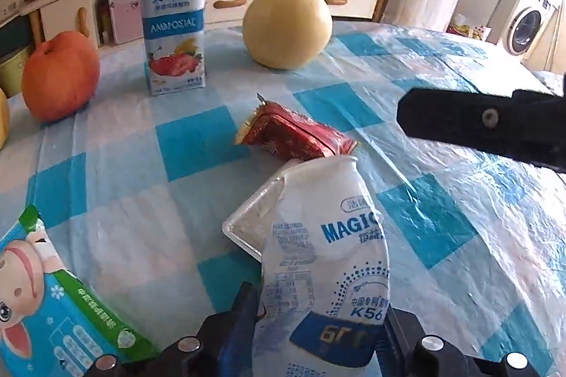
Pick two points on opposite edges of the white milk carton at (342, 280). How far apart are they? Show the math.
Actual size ≈ 4.4 cm
Edge pixels: (262, 272), (389, 285)
Size in the image = √((389 − 262)² + (285 − 272)²) = 128 px
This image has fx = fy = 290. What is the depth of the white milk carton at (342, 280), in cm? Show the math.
Distance from the camera = focal length × actual size / size in the image = 290 × 4.4 / 128 = 10.0 cm
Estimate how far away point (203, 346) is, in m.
0.073
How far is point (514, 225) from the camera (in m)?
0.193
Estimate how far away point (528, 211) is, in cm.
20.6
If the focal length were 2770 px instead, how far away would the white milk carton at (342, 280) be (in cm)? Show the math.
Distance from the camera = focal length × actual size / size in the image = 2770 × 4.4 / 128 = 95.2 cm
